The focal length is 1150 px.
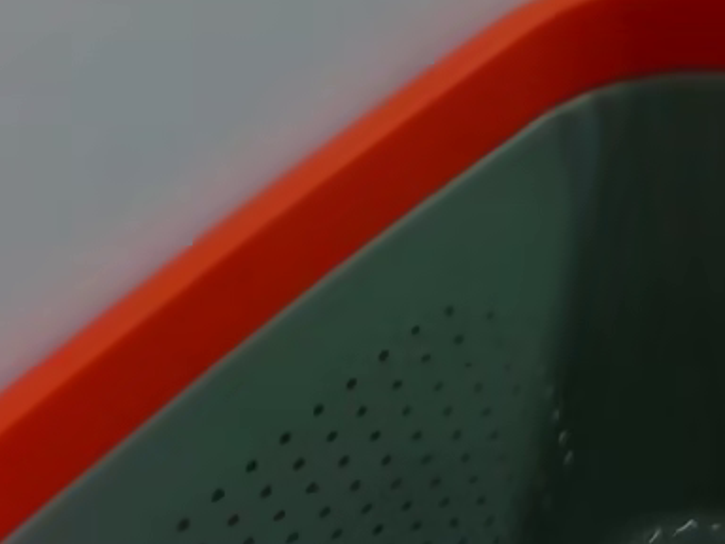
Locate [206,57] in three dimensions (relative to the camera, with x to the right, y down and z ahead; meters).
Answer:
(-0.029, -0.040, 0.215)

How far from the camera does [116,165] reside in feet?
0.692

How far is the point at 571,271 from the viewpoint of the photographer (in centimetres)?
29.1

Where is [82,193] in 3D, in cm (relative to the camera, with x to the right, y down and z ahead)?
(-5.1, -1.4, 20.9)

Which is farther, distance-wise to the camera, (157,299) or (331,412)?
(331,412)

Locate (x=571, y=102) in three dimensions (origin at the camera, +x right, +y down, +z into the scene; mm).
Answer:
(46, -38, 264)

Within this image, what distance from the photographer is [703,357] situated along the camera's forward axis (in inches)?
12.36

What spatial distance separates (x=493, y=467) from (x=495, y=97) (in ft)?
0.359

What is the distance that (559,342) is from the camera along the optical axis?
0.304 metres

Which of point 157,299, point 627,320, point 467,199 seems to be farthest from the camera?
point 627,320

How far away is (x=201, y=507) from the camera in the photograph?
0.246m

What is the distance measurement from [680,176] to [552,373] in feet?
0.207

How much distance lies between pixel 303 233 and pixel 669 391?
5.48 inches

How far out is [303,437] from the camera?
0.258 meters

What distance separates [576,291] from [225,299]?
0.106 meters

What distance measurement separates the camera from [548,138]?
26.5cm

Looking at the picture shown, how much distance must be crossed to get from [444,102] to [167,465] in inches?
3.75

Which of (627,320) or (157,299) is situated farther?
(627,320)

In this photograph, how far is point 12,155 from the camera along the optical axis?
7.74 inches

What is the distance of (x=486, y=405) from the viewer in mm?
297

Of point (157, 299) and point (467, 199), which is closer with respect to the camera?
point (157, 299)

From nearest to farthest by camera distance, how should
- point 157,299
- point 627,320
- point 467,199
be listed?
point 157,299 < point 467,199 < point 627,320

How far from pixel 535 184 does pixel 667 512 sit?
5.69 inches
